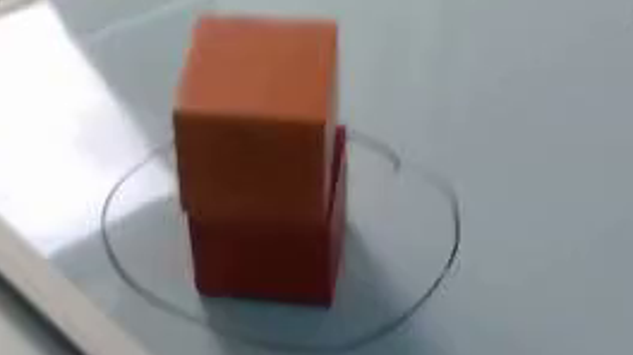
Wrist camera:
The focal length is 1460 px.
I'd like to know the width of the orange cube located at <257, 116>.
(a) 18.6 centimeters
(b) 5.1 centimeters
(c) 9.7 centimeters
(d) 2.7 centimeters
(b)
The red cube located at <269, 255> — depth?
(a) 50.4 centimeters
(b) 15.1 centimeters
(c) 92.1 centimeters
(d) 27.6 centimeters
(a)
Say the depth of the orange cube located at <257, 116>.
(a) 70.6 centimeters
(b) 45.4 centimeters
(b)
